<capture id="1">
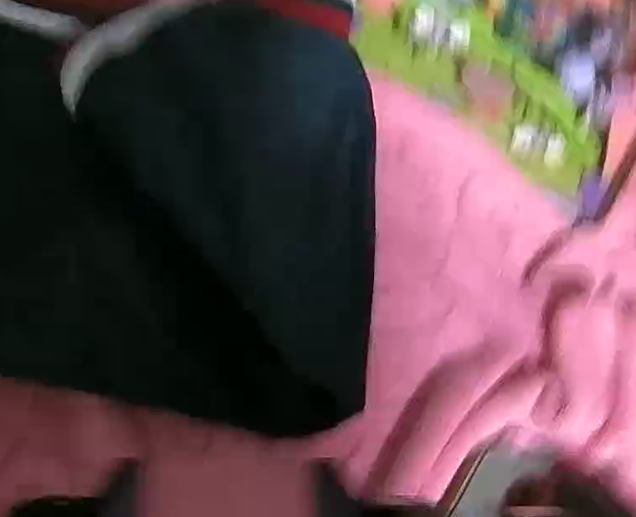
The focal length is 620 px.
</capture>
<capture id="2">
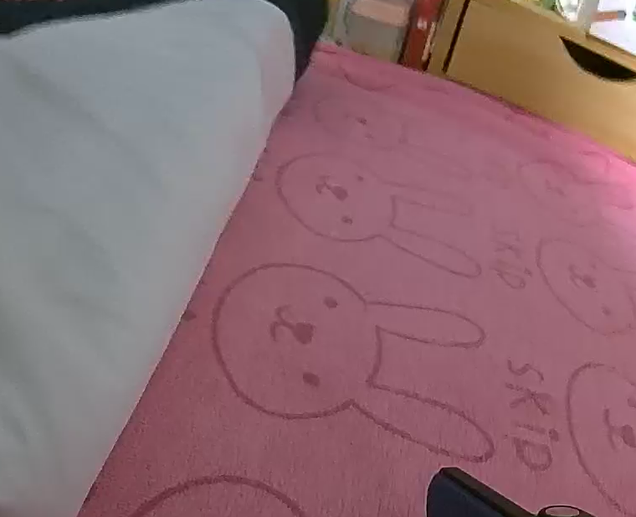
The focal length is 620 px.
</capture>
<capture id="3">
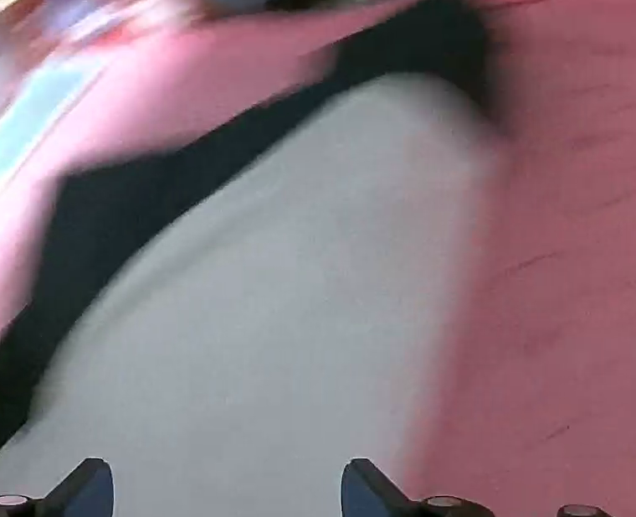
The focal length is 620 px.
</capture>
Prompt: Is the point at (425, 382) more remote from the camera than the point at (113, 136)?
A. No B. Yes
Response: A.

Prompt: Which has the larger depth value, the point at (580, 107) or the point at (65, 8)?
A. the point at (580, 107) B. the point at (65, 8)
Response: B.

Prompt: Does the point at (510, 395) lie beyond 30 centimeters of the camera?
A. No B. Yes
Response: A.

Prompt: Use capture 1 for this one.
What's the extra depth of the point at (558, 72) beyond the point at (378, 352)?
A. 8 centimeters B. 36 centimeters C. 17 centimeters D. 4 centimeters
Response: D.

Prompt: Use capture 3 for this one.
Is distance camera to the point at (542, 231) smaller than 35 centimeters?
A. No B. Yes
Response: B.

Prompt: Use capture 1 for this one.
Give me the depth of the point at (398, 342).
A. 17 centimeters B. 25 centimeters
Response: B.

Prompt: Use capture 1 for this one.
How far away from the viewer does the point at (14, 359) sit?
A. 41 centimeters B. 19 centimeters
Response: B.

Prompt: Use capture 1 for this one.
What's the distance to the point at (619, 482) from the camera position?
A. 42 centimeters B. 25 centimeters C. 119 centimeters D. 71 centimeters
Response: B.

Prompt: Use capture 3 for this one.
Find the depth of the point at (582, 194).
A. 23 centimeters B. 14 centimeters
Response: A.

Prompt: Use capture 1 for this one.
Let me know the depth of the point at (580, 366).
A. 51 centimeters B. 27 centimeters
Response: B.

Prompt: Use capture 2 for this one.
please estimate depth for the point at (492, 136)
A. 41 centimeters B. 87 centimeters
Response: A.

